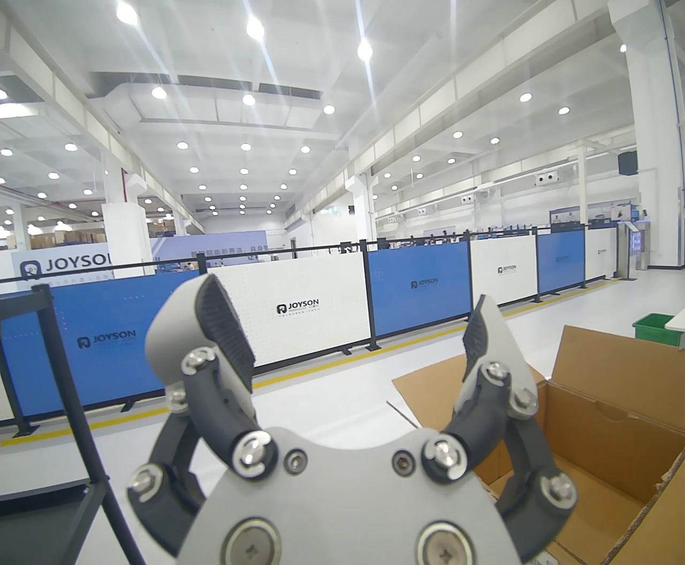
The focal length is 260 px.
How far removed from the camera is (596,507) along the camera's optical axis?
0.36 meters

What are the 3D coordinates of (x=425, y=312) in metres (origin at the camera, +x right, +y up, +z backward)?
(0.872, -0.342, -2.960)

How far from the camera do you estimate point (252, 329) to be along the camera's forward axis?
227.7 cm

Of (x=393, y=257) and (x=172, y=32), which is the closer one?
(x=393, y=257)

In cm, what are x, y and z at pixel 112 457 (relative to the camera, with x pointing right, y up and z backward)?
(-143.8, -105.7, -141.8)

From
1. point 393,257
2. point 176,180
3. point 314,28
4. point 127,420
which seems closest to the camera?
point 127,420

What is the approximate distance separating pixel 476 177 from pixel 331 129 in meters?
4.74

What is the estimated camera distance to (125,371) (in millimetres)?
1905

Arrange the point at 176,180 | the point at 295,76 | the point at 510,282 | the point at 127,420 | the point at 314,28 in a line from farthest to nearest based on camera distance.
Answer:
the point at 176,180, the point at 295,76, the point at 314,28, the point at 510,282, the point at 127,420

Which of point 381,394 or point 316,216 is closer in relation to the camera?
point 381,394

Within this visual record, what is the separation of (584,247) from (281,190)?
25.535 feet

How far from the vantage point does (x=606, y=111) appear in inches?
219.06

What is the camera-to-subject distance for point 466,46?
5002 mm

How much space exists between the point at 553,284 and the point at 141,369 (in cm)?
506.5

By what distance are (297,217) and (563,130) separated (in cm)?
773.5

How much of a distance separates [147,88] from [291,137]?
125.57 inches

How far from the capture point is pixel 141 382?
1.95 metres

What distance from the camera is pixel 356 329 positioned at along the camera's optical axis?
2668 mm

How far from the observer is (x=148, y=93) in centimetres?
474.0

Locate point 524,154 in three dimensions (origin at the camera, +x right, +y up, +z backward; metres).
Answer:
(4.922, 3.638, -6.996)

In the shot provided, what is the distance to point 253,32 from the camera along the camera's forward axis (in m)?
4.09

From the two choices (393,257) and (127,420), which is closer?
(127,420)

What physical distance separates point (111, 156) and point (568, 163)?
10531 millimetres
